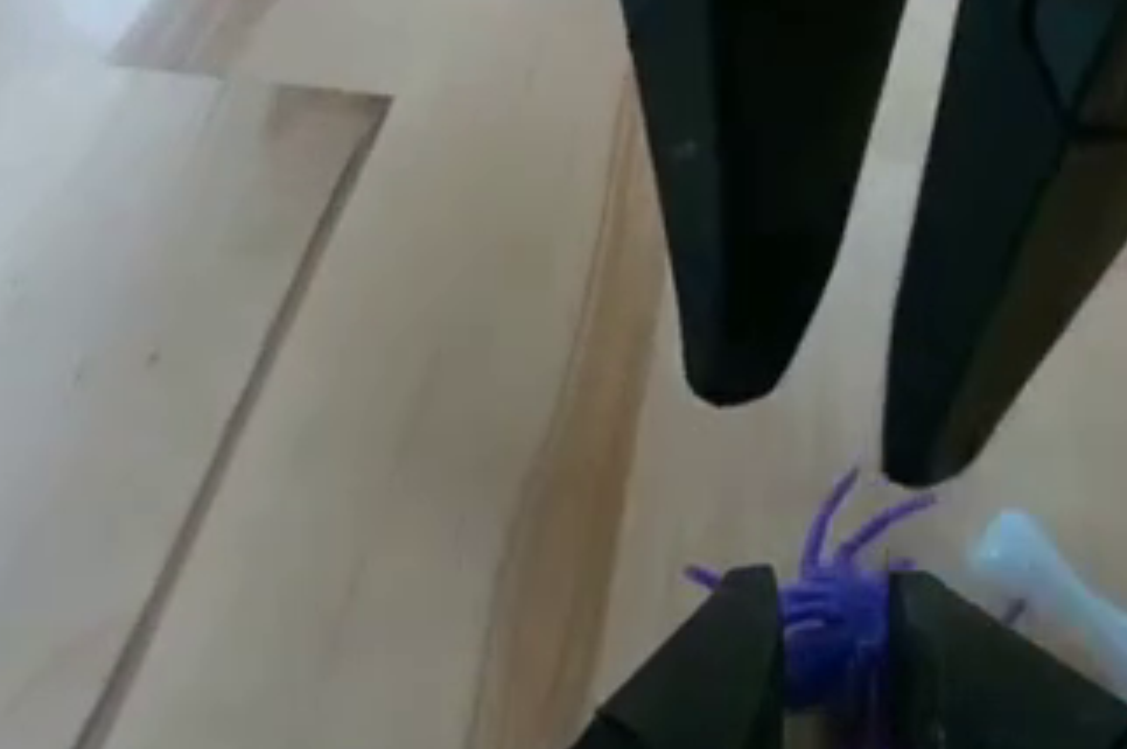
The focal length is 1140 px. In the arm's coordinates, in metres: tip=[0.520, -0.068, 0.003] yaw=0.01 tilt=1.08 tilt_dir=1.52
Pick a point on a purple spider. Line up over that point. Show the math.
Purple spider: pixel (824, 600)
Going straight down, the gripper lands at: (830, 642)
Error right in the image ~ -0.001 m
Error up in the image ~ 0.005 m
Image right, in the arm's axes = (cos(yaw), sin(yaw)) = (cos(0.01), sin(0.01)) = (1.000, 0.010)
Image up, in the arm's axes = (-sin(yaw), cos(yaw)) = (-0.010, 1.000)
Move = error right * image right + error up * image up = -0.001 * (1.000, 0.010) + 0.005 * (-0.010, 1.000) = (-0.001, 0.005) m
New position = tip + move = (0.520, -0.068) + (-0.001, 0.005) = (0.519, -0.063) m
Length of the move = sqrt((-0.001)**2 + 0.005**2) = 0.005 m
Lined up before the move (within 0.02 m)? 0.005 < 0.02, so yes
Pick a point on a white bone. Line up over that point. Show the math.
White bone: pixel (1090, 621)
Going straight down, the gripper lands at: (830, 642)
Error right in the image ~ 0.027 m
Error up in the image ~ 0.004 m
Image right, in the arm's axes = (cos(yaw), sin(yaw)) = (cos(0.01), sin(0.01)) = (1.000, 0.010)
Image up, in the arm's axes = (-sin(yaw), cos(yaw)) = (-0.010, 1.000)
Move = error right * image right + error up * image up = 0.027 * (1.000, 0.010) + 0.004 * (-0.010, 1.000) = (0.027, 0.004) m
New position = tip + move = (0.520, -0.068) + (0.027, 0.004) = (0.547, -0.064) m
Length of the move = sqrt(0.027**2 + 0.004**2) = 0.027 m
Lined up before the move (within 0.02 m)? 0.027 >= 0.02, so no
